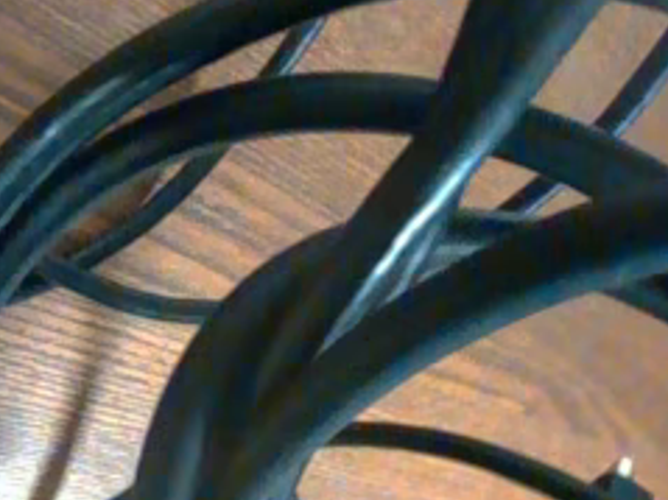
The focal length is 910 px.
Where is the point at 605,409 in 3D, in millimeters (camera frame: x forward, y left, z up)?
(419, -116, -71)

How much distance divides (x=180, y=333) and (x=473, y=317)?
6.10 inches

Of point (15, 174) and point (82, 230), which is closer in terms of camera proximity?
point (15, 174)

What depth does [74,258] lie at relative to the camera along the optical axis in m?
0.196

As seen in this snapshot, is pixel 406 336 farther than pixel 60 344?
No

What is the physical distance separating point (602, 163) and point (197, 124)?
0.039 meters

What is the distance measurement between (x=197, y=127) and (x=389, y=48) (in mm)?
197

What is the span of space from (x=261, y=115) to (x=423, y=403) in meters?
0.226

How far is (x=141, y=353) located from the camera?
215 millimetres

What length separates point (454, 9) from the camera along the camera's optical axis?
1.014 feet

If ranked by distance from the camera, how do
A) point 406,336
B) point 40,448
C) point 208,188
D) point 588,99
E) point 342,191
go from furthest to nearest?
point 588,99 → point 342,191 → point 208,188 → point 40,448 → point 406,336

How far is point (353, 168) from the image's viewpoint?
0.274 m

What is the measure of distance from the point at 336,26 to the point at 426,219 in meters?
0.187

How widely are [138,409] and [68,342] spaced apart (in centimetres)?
2.8

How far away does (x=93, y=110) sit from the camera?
0.296 ft

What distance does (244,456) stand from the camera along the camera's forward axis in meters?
0.087

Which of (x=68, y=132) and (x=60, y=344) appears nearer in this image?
(x=68, y=132)

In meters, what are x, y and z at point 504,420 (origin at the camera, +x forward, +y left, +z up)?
(0.353, -0.062, -0.065)

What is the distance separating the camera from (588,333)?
0.400 metres

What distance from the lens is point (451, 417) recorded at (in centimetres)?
32.3

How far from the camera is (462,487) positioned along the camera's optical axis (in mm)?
334

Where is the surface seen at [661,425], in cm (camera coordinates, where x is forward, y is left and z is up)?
(47.0, -15.7, -8.7)

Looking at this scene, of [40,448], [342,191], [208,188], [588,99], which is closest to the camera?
[40,448]
